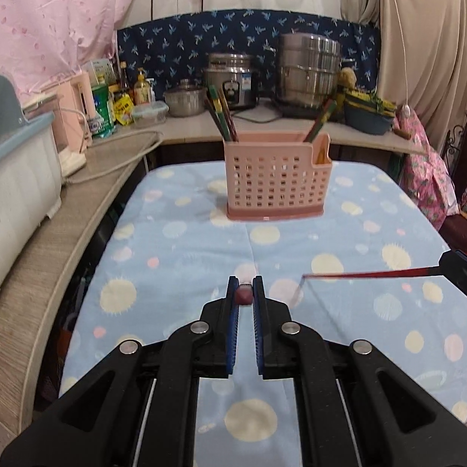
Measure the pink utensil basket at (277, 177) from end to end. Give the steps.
Physical size ≈ 15.9 cm
Edge pixels: (276, 132), (280, 219)
Apparent size = √((280 - 276)² + (219 - 132)²) = 87 px
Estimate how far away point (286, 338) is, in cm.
7.1
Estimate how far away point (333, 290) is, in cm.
30.4
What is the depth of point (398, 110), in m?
1.009
